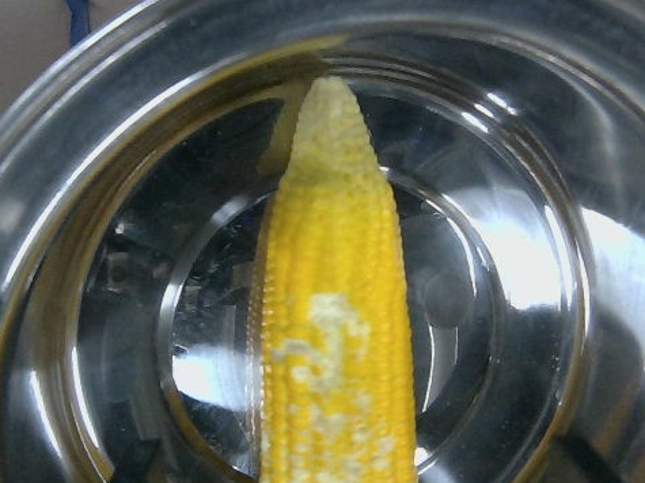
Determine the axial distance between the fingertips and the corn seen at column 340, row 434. 0.024 m.
